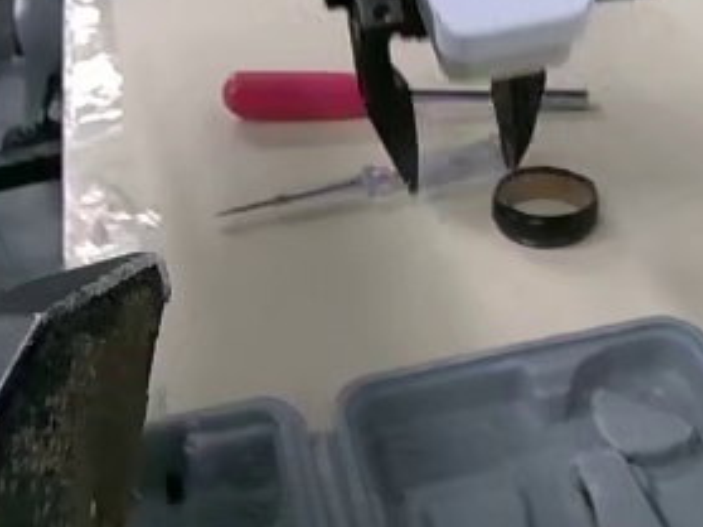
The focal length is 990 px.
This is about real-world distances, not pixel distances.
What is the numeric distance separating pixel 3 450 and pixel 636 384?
25.1 centimetres

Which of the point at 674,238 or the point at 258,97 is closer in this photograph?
the point at 674,238

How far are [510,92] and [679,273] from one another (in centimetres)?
9.1

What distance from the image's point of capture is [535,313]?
34.3cm

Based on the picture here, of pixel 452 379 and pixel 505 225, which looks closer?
pixel 452 379

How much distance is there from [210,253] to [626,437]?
0.187 meters

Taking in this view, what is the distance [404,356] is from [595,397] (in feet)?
0.230

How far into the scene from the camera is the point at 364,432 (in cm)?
29.1

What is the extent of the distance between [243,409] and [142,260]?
0.195 meters

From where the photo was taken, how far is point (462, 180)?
0.416 m

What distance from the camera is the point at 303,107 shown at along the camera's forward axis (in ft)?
1.519

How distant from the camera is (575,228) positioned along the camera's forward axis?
0.366m

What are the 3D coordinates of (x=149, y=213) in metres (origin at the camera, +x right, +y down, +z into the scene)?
(-0.085, -0.022, 0.425)

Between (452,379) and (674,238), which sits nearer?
(452,379)

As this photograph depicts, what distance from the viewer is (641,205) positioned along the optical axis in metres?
0.390

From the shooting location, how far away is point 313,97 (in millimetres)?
462

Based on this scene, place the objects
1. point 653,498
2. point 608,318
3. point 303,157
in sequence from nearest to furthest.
point 653,498
point 608,318
point 303,157

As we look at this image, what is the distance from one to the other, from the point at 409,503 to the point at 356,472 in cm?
1.7

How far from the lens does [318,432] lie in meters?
0.291

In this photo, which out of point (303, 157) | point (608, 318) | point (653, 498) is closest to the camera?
point (653, 498)

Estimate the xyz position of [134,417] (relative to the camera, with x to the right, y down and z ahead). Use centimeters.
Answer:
(-2.0, 1.4, 9.3)

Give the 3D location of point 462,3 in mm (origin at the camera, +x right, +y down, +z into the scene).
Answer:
(31, -73, 272)

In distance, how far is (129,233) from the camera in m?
0.414
